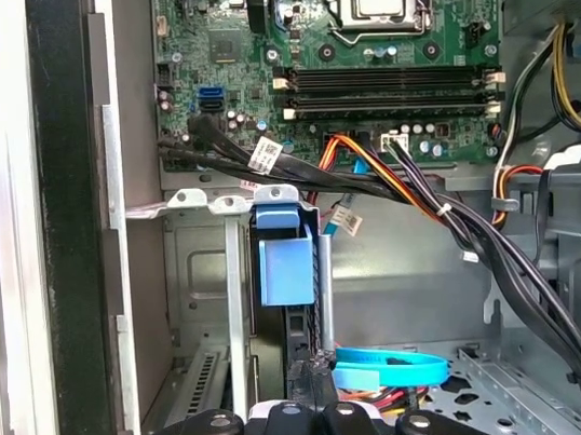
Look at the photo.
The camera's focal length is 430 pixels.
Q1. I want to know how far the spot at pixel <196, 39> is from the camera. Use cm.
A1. About 29.3cm from the camera.

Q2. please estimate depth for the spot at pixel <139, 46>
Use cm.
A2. It's roughly 26.1cm from the lens.

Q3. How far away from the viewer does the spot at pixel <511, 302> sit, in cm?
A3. I'd say 21.8cm.

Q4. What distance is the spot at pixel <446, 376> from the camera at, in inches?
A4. Somewhere near 7.2in.

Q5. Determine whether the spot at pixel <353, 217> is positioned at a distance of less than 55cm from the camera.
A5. Yes

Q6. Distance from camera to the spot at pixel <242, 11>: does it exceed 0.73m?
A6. No

